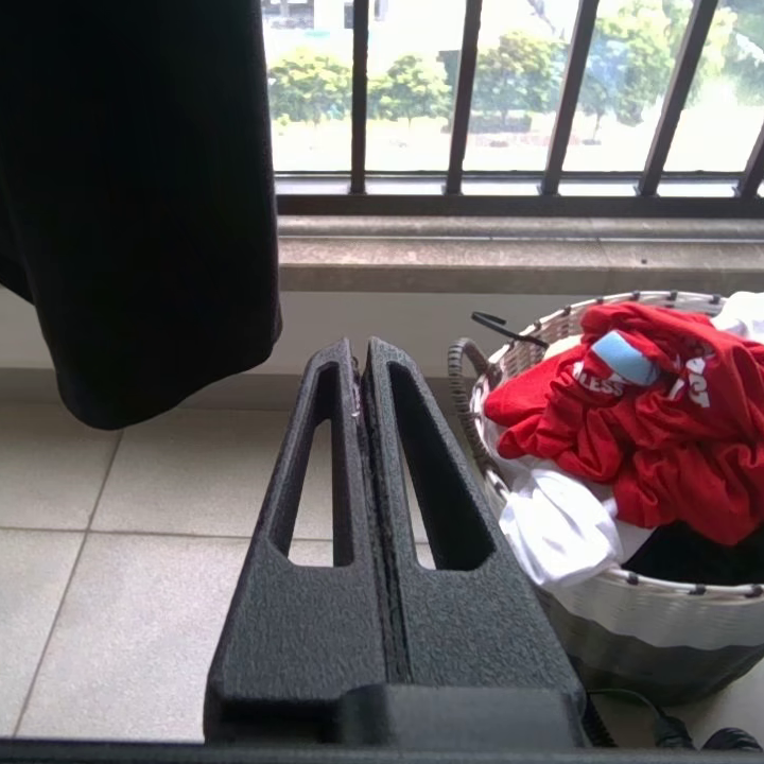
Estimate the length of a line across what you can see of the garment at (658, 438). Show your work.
True span ≈ 15.4 cm
Endpoints: (620, 518), (713, 327)
Span in pixels = √((713 - 620)² + (518 - 327)²) = 212 px
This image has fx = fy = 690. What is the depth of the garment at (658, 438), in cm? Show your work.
Depth = focal length × true span / span in pixels = 690 × 15.4 / 212 = 50.1 cm
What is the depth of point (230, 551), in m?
0.91
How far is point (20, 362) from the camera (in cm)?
106.5
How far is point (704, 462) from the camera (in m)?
0.49
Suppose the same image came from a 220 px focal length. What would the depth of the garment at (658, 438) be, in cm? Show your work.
Depth = focal length × true span / span in pixels = 220 × 15.4 / 212 = 16.0 cm
